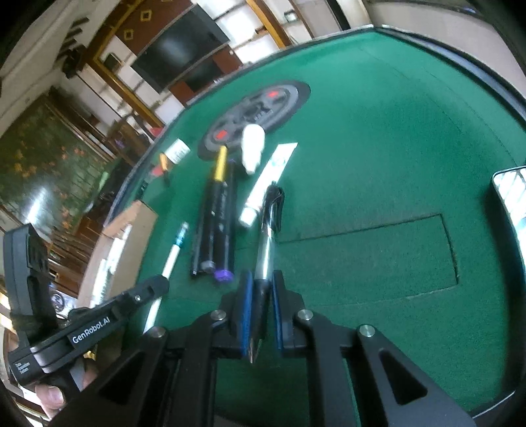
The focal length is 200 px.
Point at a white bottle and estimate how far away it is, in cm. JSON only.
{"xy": [252, 143], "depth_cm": 21.6}
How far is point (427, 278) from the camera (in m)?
0.086
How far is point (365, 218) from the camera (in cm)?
12.8
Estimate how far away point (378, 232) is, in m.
0.117
